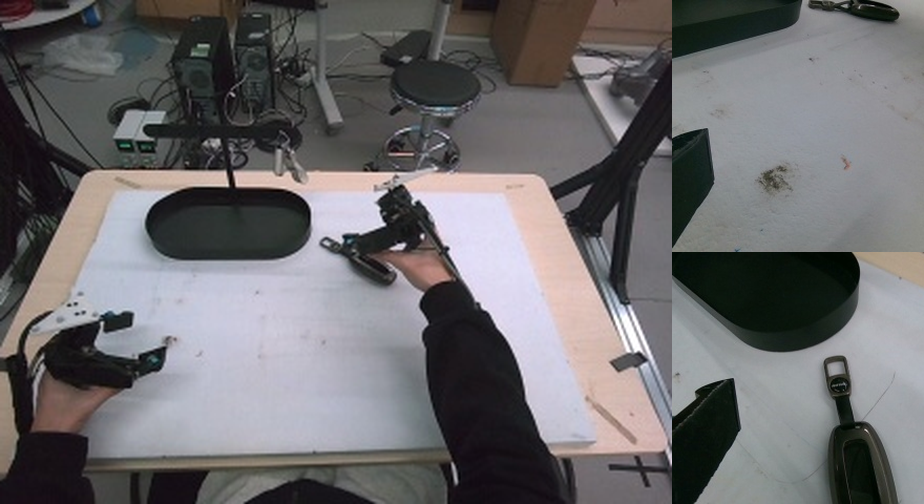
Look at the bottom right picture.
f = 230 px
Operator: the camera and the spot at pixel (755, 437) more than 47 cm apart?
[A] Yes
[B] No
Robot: B
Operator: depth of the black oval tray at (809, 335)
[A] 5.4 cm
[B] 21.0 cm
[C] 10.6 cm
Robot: B
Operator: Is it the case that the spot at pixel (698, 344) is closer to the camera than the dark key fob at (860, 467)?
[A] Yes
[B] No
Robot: B
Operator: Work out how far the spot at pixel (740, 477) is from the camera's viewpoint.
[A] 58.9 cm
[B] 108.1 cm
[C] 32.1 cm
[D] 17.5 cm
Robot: D
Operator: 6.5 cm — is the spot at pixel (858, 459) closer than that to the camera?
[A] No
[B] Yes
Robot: A
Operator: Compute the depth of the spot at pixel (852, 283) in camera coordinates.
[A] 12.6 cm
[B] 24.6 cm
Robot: B
